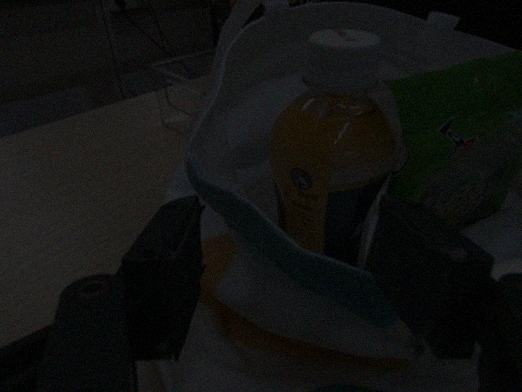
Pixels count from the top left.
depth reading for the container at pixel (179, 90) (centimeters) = 42.8
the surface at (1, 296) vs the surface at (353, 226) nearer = surface at (353, 226)
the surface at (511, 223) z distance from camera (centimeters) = 20.1
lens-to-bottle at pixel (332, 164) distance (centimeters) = 15.3
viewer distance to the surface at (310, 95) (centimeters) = 15.7
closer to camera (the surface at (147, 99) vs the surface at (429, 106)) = surface at (429, 106)
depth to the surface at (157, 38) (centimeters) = 159.9
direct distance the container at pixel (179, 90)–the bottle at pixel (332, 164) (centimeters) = 32.4
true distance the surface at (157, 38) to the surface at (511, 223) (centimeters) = 169.1
